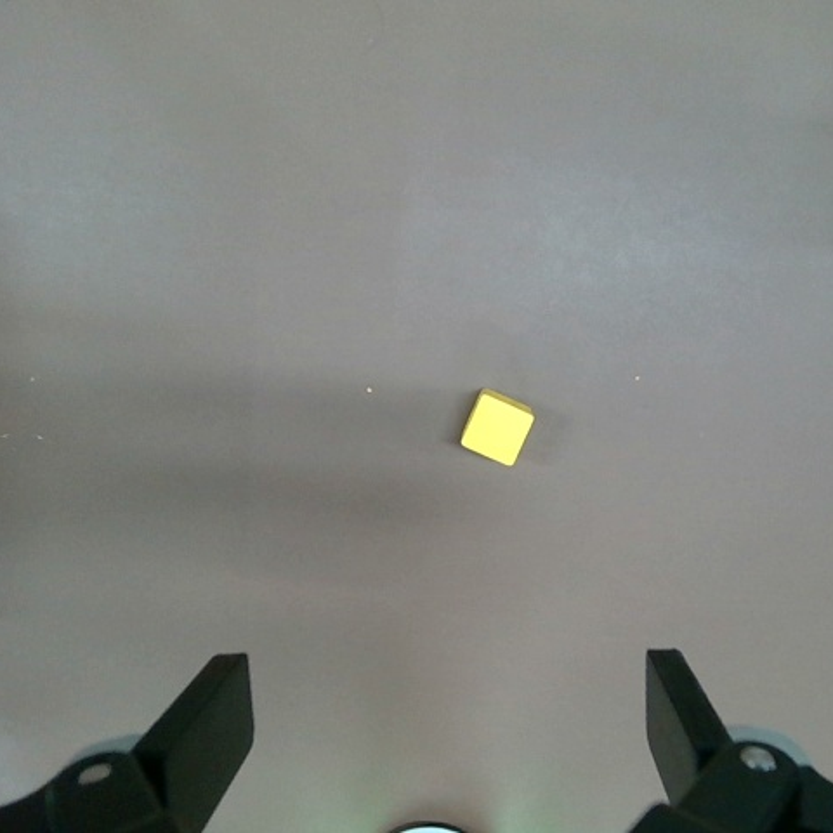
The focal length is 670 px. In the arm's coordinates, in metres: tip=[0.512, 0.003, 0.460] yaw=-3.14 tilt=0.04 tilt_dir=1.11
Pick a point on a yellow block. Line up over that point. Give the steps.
Yellow block: pixel (498, 424)
Going straight down, the gripper lands at: (485, 415)
Gap right in the picture ~ 0.011 m
Gap up in the picture ~ -0.007 m
Picture right, in the arm's axes = (cos(yaw), sin(yaw)) = (cos(-3.14), sin(-3.14)) = (-1.000, -0.002)
Picture up, in the arm's axes = (-sin(yaw), cos(yaw)) = (0.002, -1.000)
Move = gap right * picture right + gap up * picture up = 0.011 * (-1.000, -0.002) + (-0.007) * (0.002, -1.000) = (-0.011, 0.007) m
Goal = tip + move = (0.512, 0.003) + (-0.011, 0.007) = (0.501, 0.010) m
Length of the move = sqrt((-0.011)**2 + 0.007**2) = 0.013 m
Lined up before moving (within 0.02 m)? 0.013 < 0.02, so yes
